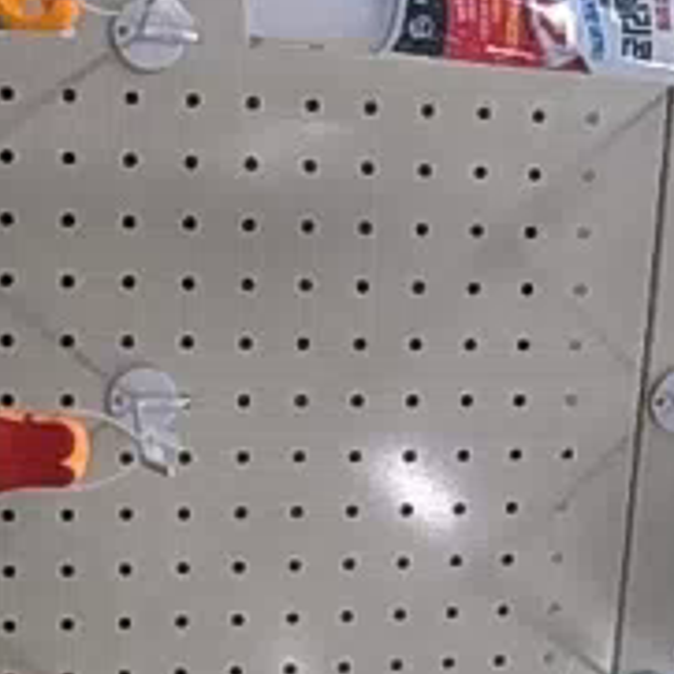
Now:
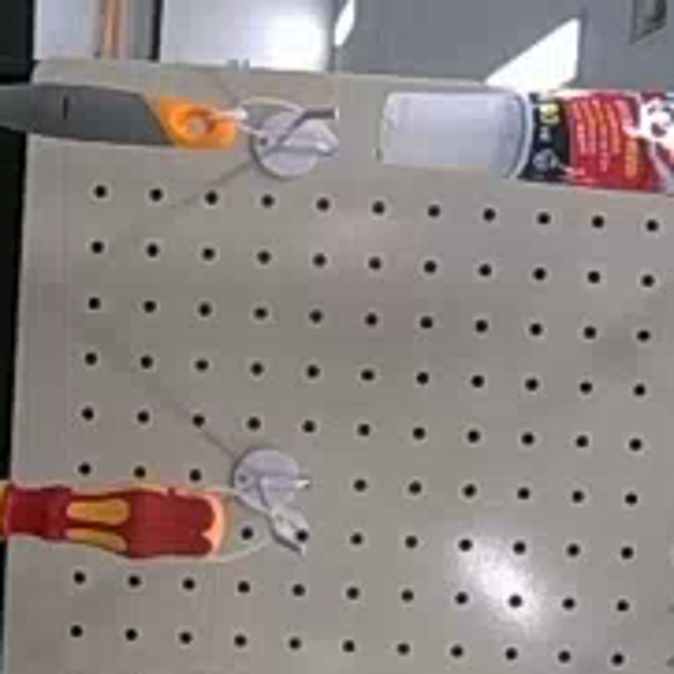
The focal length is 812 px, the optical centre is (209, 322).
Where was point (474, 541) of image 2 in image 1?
[364, 452]
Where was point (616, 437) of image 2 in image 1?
[504, 338]
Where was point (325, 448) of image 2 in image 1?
[205, 365]
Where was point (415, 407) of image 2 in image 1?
[298, 317]
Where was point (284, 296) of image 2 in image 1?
[155, 202]
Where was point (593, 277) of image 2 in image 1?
[480, 172]
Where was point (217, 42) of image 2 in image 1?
out of view
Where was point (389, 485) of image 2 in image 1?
[273, 400]
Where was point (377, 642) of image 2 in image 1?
[268, 561]
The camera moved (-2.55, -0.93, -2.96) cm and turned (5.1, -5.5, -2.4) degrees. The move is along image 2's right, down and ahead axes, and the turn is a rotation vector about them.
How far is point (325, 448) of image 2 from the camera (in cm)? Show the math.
In image 1: (205, 365)
Lens distortion: small
Corrected for the turn = (205, 365) rotated by (-5.1, 5.5, 2.4) degrees = (280, 440)
Disparity in x = 280 - 325 = -45 px
Pixels from centre = 280 - 209 = 71 px
Depth = (focal length · move right - pixels from centre · move ahead) / disparity = (812 · (-2.55) - 71 · (-2.96)) / (-45) = (-2070.6 - (-210.16)) / (-45) = -1860.44 / (-45) = 41.3 cm
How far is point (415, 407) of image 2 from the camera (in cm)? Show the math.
In image 1: (298, 317)
Lens distortion: small
Corrected for the turn = (298, 317) rotated by (-5.1, 5.5, 2.4) degrees = (377, 395)
Disparity in x = 377 - 415 = -38 px
Pixels from centre = 377 - 209 = 168 px
Depth = (focal length · move right - pixels from centre · move ahead) / disparity = (812 · (-2.55) - 168 · (-2.96)) / (-38) = (-2070.6 - (-497.28)) / (-38) = -1573.32 / (-38) = 41.4 cm
